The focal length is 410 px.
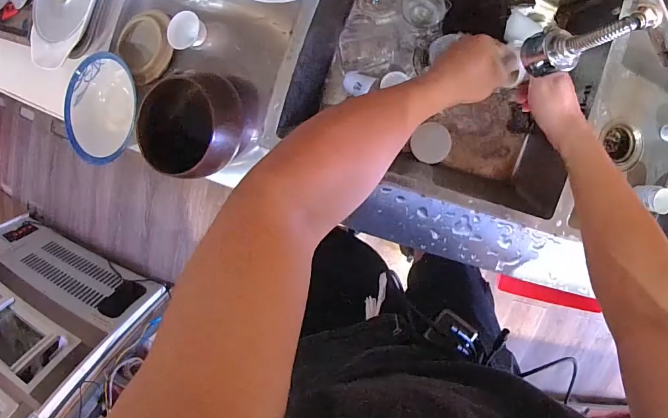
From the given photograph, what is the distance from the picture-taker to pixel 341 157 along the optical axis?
0.335 metres

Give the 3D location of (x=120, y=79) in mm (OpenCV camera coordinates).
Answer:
(-337, -181, 533)

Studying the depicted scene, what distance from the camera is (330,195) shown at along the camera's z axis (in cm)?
34.2

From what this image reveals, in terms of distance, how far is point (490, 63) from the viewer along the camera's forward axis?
428mm

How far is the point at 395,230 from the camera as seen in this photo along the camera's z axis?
551 mm

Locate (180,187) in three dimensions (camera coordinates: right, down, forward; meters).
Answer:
(-0.591, -0.072, 1.471)

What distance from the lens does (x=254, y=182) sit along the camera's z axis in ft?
1.011

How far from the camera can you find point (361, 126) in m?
0.356

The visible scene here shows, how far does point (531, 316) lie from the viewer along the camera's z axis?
4.868ft

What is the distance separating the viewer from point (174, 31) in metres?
0.482

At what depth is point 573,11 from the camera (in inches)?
23.08
